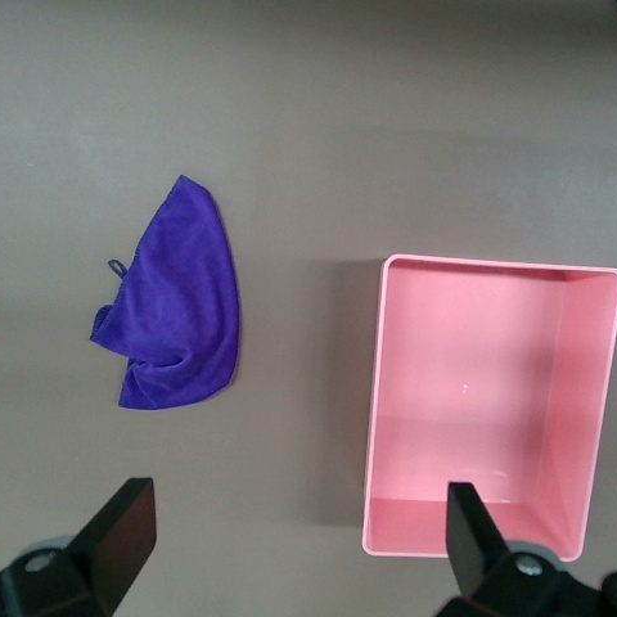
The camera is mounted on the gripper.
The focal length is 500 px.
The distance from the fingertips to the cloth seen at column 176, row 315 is 43.9 centimeters.
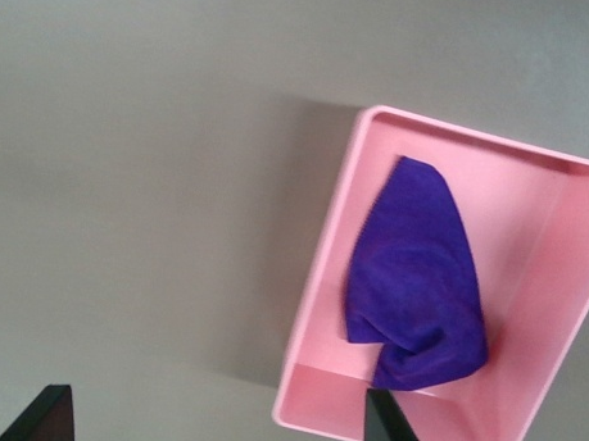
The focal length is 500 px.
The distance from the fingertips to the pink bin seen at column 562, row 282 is 43.0 centimeters.
